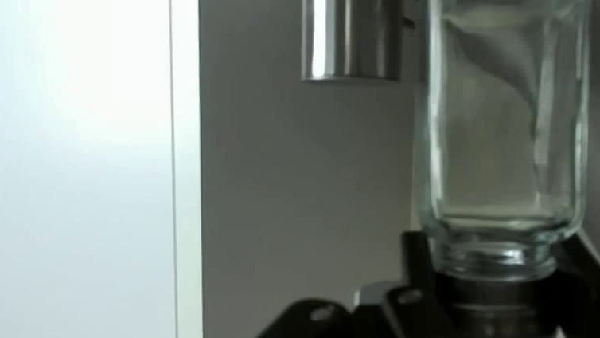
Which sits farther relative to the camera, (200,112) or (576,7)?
(200,112)

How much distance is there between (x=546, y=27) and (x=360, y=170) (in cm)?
34.8

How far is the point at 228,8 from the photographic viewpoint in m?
0.340

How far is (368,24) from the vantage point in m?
0.172

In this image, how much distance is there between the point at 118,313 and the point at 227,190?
10.6 cm

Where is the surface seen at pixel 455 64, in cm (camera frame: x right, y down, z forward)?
(3.8, -2.6, 14.0)

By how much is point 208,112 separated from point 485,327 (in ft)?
0.746

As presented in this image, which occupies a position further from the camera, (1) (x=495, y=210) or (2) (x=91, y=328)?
(2) (x=91, y=328)

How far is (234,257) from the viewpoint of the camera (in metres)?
0.355

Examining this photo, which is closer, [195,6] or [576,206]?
[576,206]

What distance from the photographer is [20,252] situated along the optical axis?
419mm

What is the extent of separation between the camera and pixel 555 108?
136 millimetres

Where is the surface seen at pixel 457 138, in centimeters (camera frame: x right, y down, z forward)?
(3.9, -0.8, 14.1)

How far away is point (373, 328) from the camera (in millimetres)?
120

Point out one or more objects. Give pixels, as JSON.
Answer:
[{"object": "clear glass salt shaker", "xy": [505, 109]}]

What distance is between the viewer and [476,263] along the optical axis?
0.140m

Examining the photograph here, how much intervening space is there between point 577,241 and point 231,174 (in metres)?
0.233

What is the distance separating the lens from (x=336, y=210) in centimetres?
45.3
